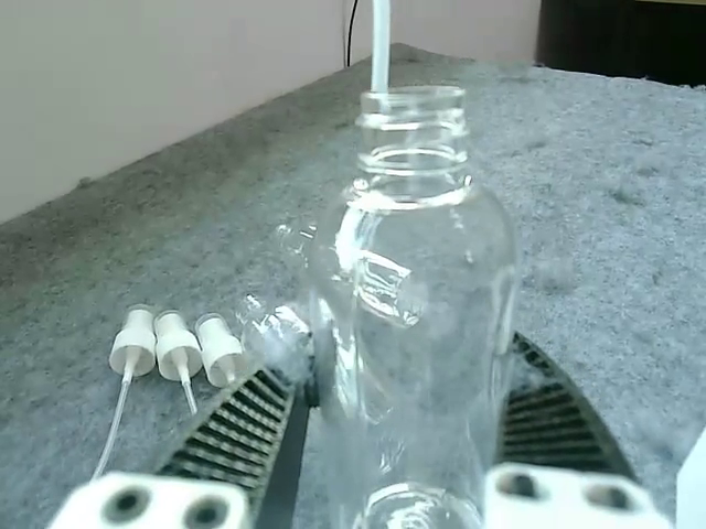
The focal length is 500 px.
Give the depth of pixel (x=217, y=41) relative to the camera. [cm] Pixel (x=217, y=41) has a depth from the camera of 52.1 centimetres.
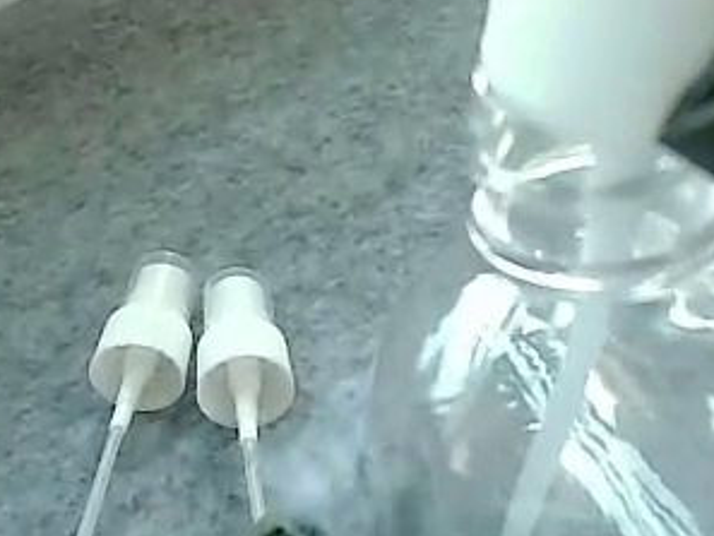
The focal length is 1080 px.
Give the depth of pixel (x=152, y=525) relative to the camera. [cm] Pixel (x=152, y=525) has a depth from the camera of 25.0 centimetres.
